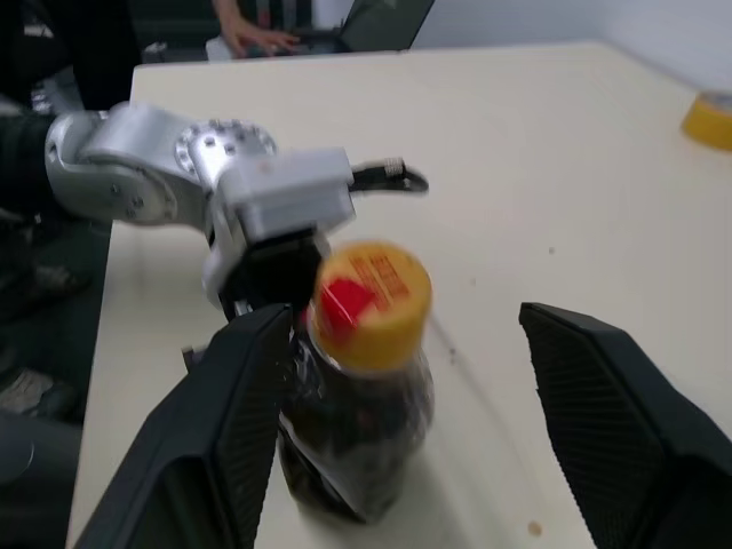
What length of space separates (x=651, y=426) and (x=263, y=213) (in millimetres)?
123

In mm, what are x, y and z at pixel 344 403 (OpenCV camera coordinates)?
(-5, 37, 127)

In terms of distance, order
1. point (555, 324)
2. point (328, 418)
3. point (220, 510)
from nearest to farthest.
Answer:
1. point (220, 510)
2. point (555, 324)
3. point (328, 418)

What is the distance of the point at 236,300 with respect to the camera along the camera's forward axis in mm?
199

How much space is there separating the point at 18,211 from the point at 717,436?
339 millimetres

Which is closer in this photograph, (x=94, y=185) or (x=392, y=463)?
(x=392, y=463)

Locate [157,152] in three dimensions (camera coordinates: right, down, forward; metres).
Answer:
(-0.106, -0.063, 0.229)

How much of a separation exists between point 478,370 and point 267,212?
0.188m

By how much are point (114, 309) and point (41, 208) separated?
7.7 centimetres

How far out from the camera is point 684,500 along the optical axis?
6.0 centimetres

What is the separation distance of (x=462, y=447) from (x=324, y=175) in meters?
0.172

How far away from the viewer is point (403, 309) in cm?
10.5

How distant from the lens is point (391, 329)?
0.335 feet

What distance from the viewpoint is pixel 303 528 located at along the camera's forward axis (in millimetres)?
209

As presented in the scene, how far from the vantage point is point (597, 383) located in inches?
2.86

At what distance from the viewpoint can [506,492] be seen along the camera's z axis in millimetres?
229

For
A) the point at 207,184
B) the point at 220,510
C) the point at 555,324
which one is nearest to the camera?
the point at 220,510

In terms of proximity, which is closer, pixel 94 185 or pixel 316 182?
pixel 316 182

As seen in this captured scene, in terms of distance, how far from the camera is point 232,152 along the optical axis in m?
0.234

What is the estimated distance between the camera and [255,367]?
0.074 m

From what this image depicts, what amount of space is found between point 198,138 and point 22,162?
108mm

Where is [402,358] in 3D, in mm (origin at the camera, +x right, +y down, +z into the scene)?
(10, 21, 114)
